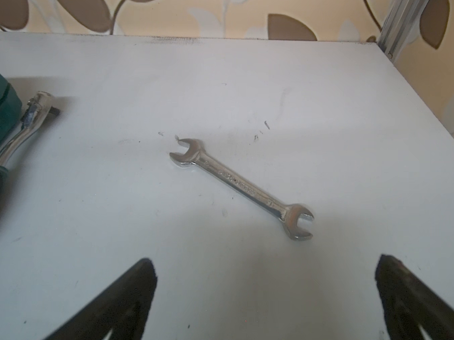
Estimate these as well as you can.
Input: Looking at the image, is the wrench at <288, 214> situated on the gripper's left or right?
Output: right
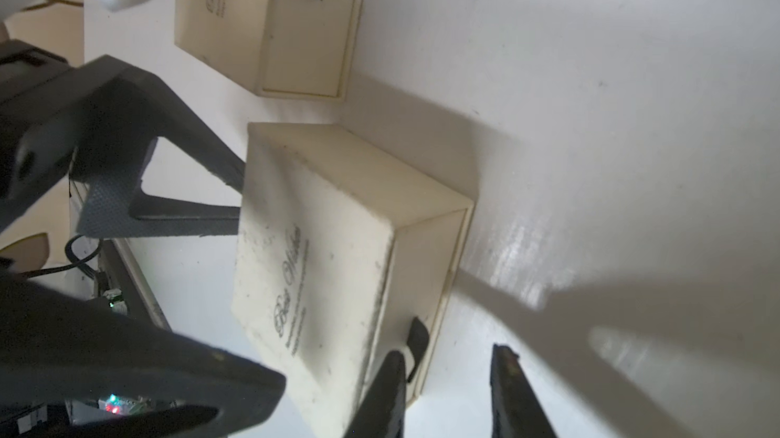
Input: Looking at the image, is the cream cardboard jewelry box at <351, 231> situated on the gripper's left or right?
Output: left
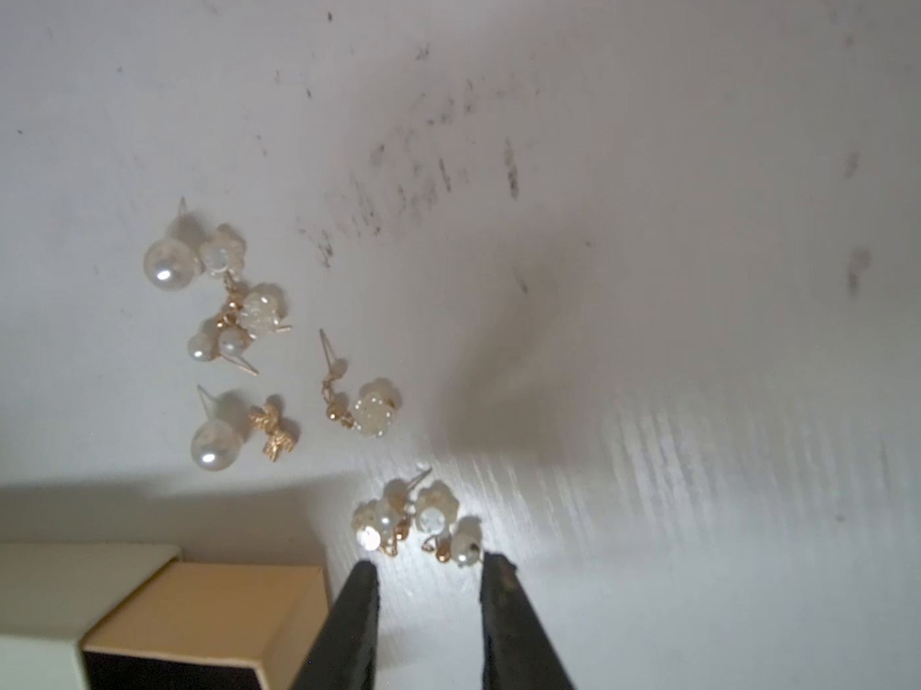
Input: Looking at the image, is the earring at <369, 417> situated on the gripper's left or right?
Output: left
